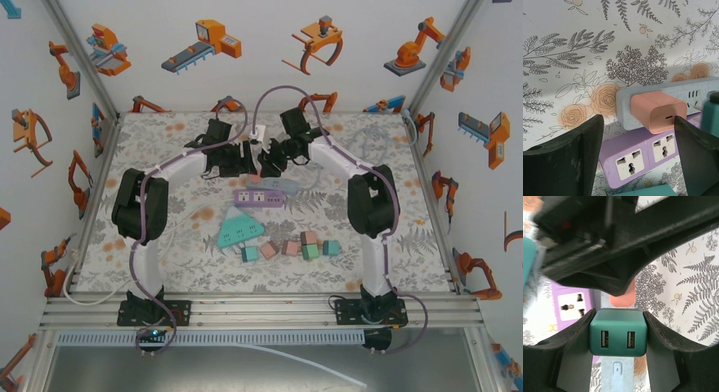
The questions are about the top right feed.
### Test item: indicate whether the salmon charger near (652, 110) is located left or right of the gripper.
Right.

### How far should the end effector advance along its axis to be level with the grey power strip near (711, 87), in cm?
~7.6 cm.

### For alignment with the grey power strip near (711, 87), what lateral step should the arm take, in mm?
Right 104 mm.

